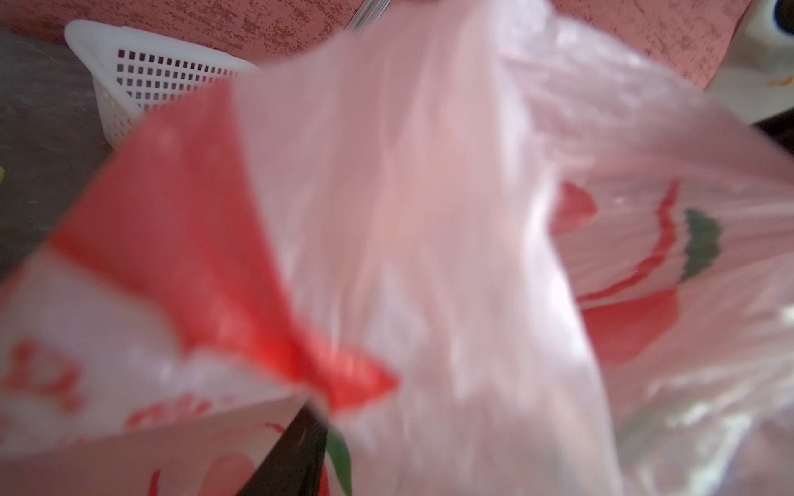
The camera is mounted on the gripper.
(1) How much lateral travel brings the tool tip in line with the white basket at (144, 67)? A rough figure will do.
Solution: 28 cm left
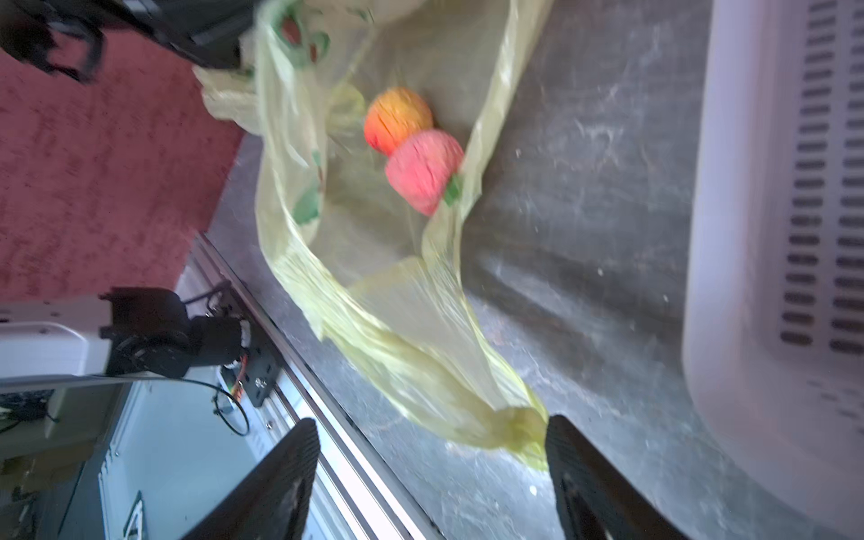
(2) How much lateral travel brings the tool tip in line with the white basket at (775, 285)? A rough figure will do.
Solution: 19 cm right
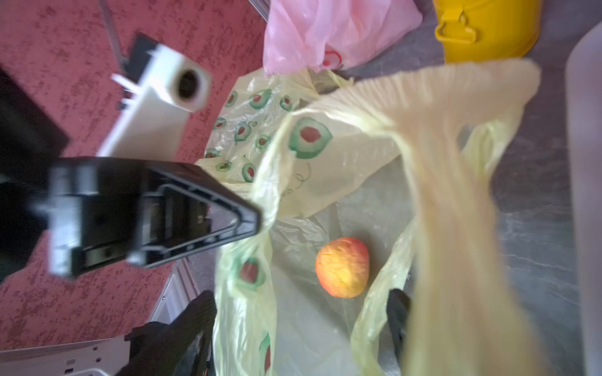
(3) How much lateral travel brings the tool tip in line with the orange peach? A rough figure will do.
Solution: 5 cm right
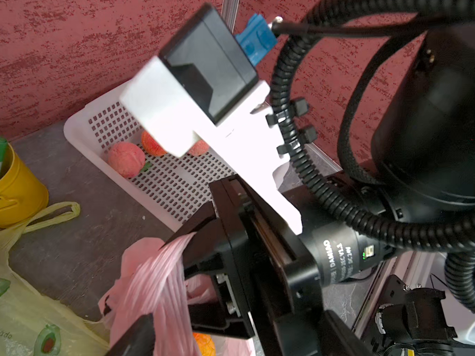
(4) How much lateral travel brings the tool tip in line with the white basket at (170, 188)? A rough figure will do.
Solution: 14 cm left
